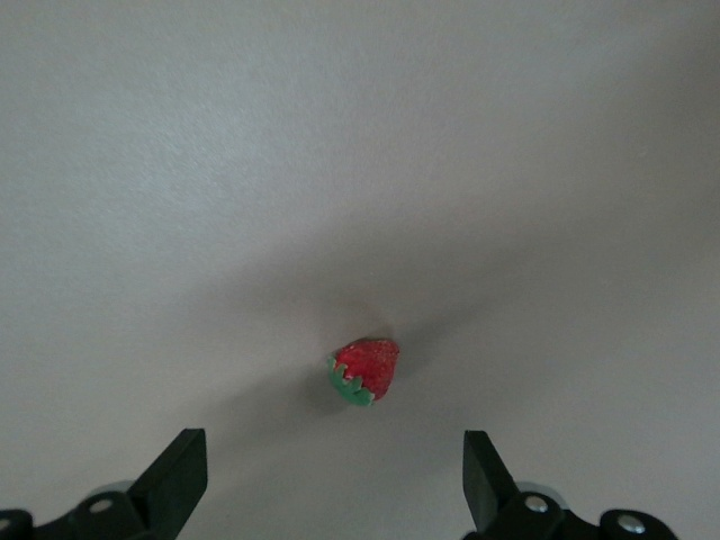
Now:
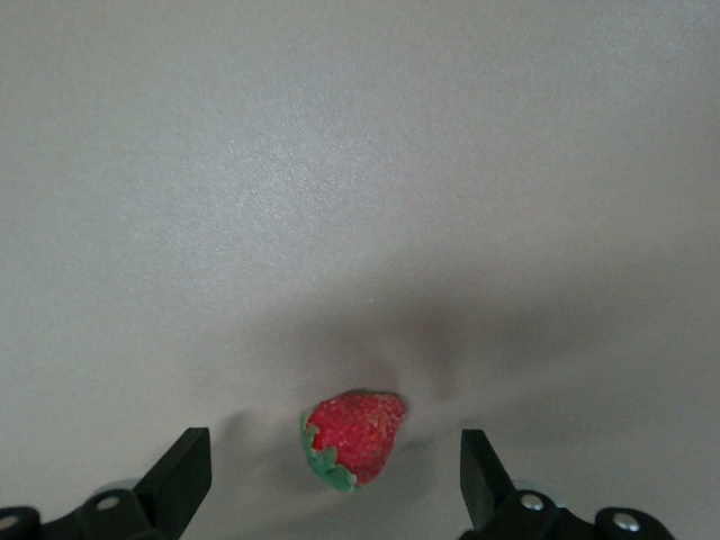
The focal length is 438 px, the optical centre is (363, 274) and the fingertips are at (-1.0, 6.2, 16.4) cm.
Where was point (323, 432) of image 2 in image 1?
[350, 367]
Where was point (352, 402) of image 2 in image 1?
[365, 346]
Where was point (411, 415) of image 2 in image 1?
[403, 353]
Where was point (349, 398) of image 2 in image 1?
[362, 344]
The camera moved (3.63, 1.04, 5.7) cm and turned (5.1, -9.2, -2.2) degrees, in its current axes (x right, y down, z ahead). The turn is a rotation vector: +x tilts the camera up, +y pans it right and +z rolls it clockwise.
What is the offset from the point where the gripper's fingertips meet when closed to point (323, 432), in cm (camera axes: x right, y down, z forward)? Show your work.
Same point in image 1: (350, 367)
Lens distortion: small
Without the rotation = (350, 367) rotated by (-5.1, 9.2, 2.2) degrees = (417, 410)
Shift in x = 417 - 323 = 94 px
Pixels from centre = 417 - 363 = 54 px
Depth = (focal length × move right - pixels from centre × move ahead) / shift = (438 × 3.63 - 54 × 5.7) / 94 = (1589.94 - 307.8) / 94 = 1282.14 / 94 = 13.6 cm
Right of the camera = (x - centre x) × depth / focal length = (323 - 363) × 13.6 / 438 = -1.2 cm
Down from the camera = (y - centre y) × depth / focal length = (432 - 274) × 13.6 / 438 = 4.9 cm
From the fingertips = (right, down, depth) - fingertips = (-1.2, 4.9, 13.6) - (-1.0, 6.2, 16.4) = (-0.2, -1.3, -2.8) cm
Would closing now pinch that exact spot? maybe
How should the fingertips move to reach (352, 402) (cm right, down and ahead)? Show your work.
Same point in image 1: (365, 346)
Lens distortion: small
Without the rotation = (365, 346) rotated by (-5.1, 9.2, 2.2) degrees = (433, 389)
Shift in x = 433 - 352 = 81 px
Pixels from centre = 433 - 363 = 70 px
Depth = (focal length × move right - pixels from centre × move ahead) / shift = (438 × 3.63 - 70 × 5.7) / 81 = (1589.94 - 399) / 81 = 1190.94 / 81 = 14.7 cm
Right of the camera = (x - centre x) × depth / focal length = (352 - 363) × 14.7 / 438 = -0.4 cm
Down from the camera = (y - centre y) × depth / focal length = (402 - 274) × 14.7 / 438 = 4.3 cm
From the fingertips = (right, down, depth) - fingertips = (-0.4, 4.3, 14.7) - (-1.0, 6.2, 16.4) = (0.6, -1.9, -1.7) cm
Would closing now pinch that exact spot? no
